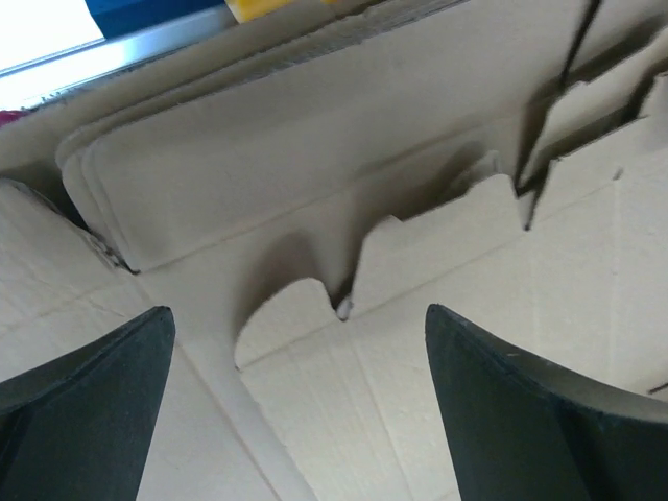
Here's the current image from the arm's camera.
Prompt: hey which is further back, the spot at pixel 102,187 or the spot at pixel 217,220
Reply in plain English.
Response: Looks like the spot at pixel 217,220.

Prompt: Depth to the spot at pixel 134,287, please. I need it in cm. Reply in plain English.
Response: It's roughly 15.5 cm from the lens.

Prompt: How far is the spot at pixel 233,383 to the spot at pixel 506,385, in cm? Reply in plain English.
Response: Roughly 13.4 cm in a straight line.

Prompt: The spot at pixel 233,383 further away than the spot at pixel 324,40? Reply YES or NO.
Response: YES

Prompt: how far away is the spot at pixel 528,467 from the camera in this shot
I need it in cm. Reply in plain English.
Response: Somewhere near 8.0 cm.

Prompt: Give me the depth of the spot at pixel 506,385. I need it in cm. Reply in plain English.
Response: About 8.8 cm from the camera.

